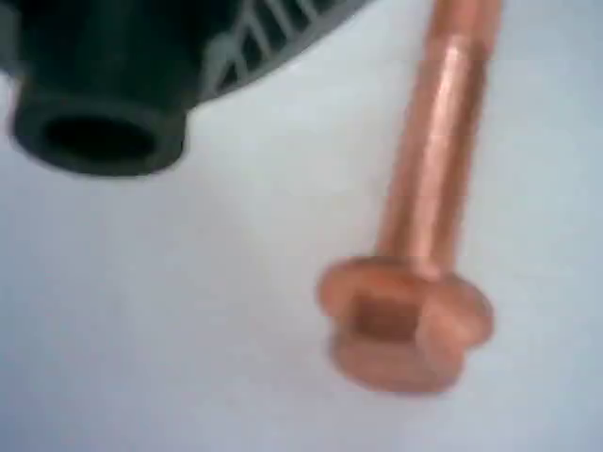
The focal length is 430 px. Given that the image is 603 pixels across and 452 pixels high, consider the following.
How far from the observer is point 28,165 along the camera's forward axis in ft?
0.48

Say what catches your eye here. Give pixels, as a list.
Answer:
- loose copper bolt (419, 236)
- black sleeve (95, 113)
